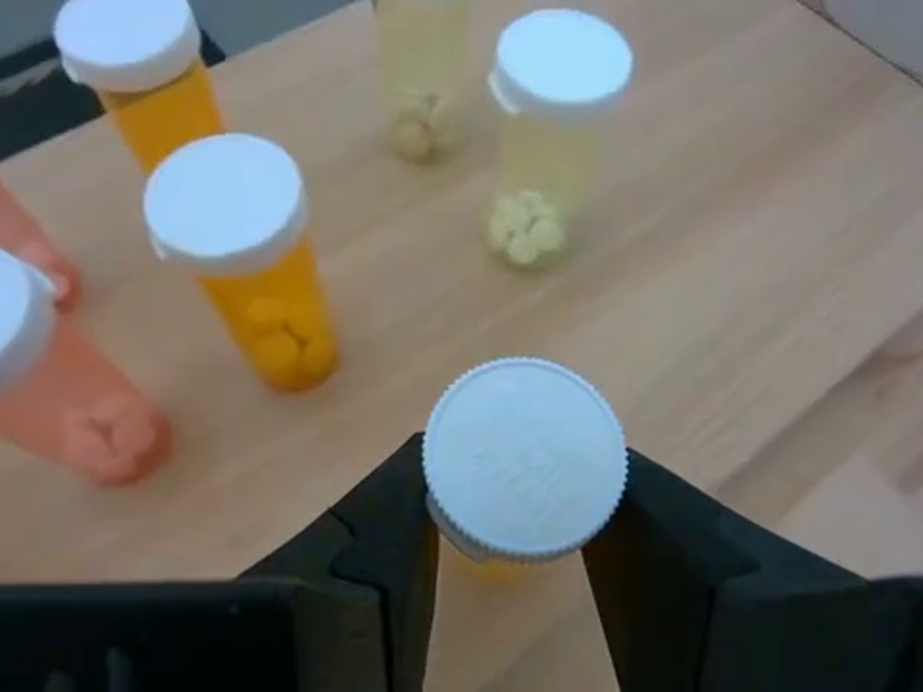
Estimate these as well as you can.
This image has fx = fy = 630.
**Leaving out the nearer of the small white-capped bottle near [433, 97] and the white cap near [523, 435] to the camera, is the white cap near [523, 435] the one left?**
no

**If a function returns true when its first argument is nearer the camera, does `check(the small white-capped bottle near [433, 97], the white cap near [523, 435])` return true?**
no

